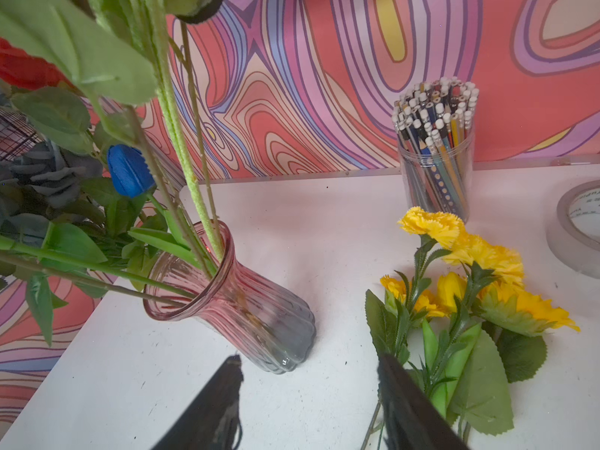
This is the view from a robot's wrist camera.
(1) Suppose the image is mirrored so that its left and right trade places. Is the red rose @ (24, 71) then on the left or right side?
Solution: right
(2) Which way, left or right, would I slide the gripper in a photo edit to move it toward the red rose @ (24, 71)?
Solution: left
